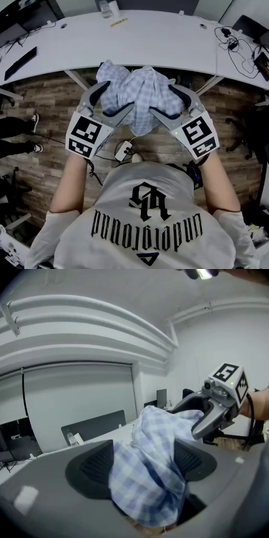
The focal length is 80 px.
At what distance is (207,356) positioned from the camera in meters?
1.086

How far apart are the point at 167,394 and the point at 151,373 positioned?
81.2 centimetres

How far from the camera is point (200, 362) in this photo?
1237 millimetres

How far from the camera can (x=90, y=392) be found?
107.3 cm

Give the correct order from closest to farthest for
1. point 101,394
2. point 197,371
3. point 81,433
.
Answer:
1. point 81,433
2. point 101,394
3. point 197,371

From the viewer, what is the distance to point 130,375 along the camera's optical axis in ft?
4.879

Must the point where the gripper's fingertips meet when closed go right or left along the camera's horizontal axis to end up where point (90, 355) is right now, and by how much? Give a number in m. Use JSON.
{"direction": "left", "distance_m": 0.597}

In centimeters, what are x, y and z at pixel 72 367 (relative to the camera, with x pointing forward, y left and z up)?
(88.4, 85.3, 47.4)

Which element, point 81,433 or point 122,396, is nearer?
point 81,433

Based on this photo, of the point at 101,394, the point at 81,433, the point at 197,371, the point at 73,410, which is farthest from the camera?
the point at 197,371

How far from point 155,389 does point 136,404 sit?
53.1 cm

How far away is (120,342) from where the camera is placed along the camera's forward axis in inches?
38.75

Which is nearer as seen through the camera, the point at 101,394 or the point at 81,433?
the point at 81,433

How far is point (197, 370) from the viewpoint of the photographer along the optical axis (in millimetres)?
1330

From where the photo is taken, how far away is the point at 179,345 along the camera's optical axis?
1469 mm

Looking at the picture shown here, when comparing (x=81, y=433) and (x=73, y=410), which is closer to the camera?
(x=81, y=433)

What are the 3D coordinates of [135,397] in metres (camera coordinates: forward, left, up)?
(1.557, -0.015, 0.120)

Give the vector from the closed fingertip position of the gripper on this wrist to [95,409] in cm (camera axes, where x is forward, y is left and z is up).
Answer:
(102.6, 61.3, -3.1)

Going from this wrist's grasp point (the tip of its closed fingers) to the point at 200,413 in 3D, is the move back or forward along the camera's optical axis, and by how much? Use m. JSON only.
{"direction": "forward", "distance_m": 0.027}

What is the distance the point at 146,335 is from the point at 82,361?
0.961m

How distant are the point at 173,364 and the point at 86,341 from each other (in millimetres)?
1843

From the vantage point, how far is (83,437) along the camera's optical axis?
31.63 inches

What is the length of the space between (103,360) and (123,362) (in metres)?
0.361

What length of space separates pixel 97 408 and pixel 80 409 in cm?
24.2

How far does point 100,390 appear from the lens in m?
1.166

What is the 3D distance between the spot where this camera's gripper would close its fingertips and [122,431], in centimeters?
94.3

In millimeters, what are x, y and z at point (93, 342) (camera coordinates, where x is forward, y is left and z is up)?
(829, 554, 793)
